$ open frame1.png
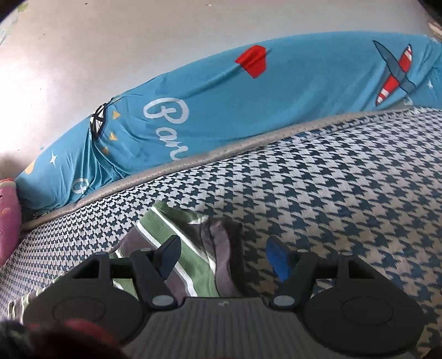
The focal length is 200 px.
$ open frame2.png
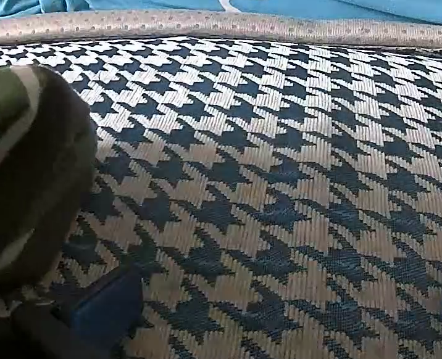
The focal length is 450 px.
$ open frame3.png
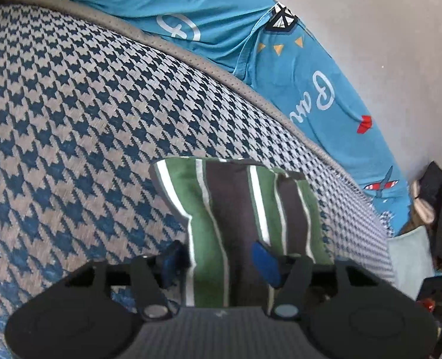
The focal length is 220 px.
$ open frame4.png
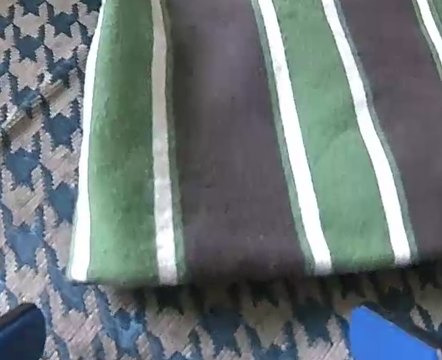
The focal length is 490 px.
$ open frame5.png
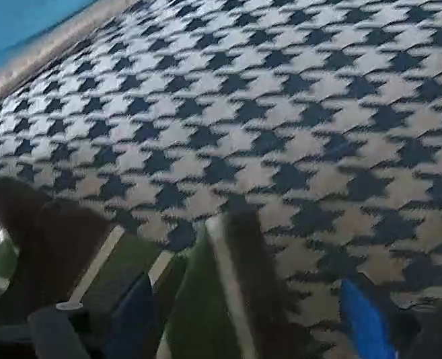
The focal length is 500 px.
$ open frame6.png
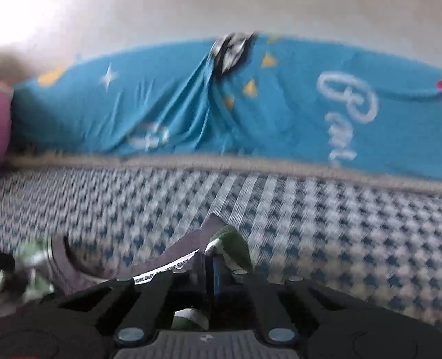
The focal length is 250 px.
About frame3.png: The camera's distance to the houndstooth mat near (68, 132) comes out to 14 centimeters.
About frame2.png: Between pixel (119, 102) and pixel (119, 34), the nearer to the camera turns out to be pixel (119, 102).
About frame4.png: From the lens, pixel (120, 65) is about 18 centimeters away.
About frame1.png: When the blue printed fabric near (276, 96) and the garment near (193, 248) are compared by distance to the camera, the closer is the garment.
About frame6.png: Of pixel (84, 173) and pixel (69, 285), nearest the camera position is pixel (69, 285).
